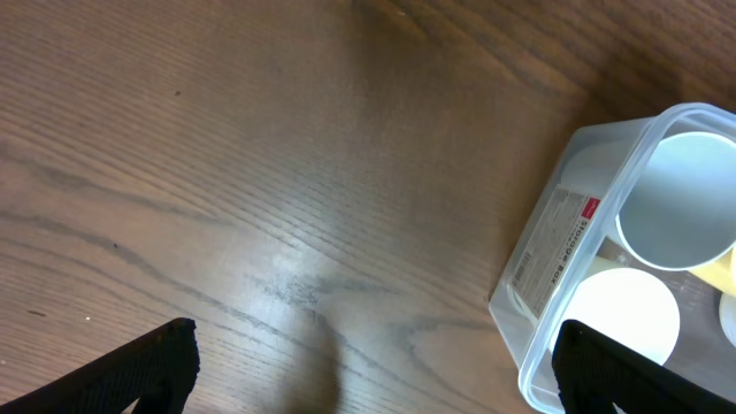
- distance left right from fingers to the yellow cup? [centimeters] Return JSON. Count right as positive.
- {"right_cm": 20.8}
- is the gripper right of the container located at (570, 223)
Return JSON.
- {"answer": false}
- Compute the distance along the gripper's forward axis from the finger tips to the yellow cup. [centimeters] Return JSON.
- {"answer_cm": 11.1}
